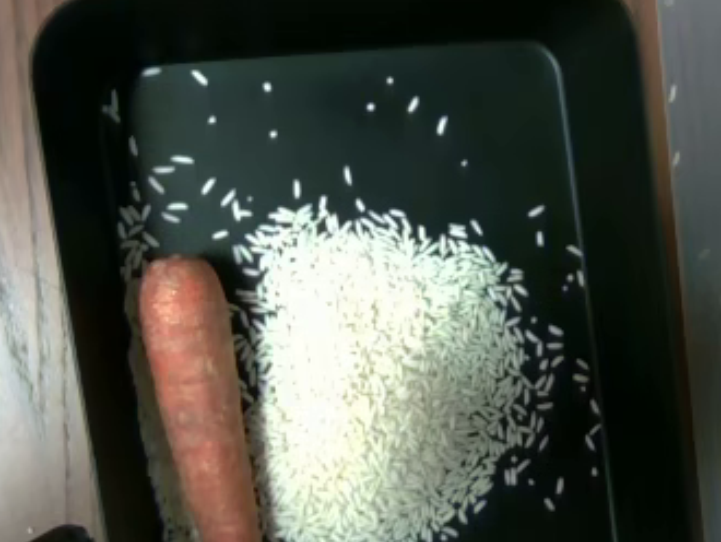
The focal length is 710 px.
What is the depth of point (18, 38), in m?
0.230
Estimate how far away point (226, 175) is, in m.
0.244
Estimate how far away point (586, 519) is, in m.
0.278
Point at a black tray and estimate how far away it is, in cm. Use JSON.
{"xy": [507, 44], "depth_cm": 26.6}
